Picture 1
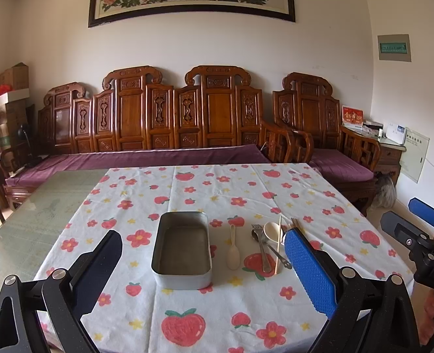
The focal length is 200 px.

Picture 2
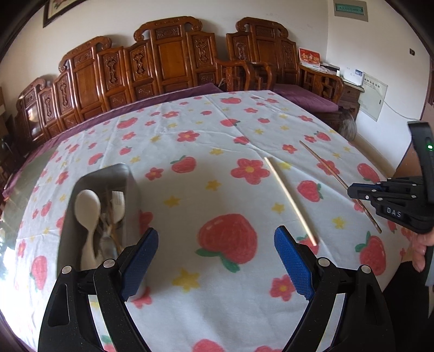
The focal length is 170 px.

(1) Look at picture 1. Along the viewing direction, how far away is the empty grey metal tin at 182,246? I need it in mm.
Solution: 482 mm.
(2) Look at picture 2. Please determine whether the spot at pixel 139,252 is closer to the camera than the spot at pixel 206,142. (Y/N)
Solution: Y.
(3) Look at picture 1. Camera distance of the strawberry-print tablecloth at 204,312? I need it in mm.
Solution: 322 mm.
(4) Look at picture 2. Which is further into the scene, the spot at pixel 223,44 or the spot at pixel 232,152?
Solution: The spot at pixel 223,44.
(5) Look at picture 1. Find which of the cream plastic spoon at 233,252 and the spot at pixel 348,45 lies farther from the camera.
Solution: The spot at pixel 348,45.
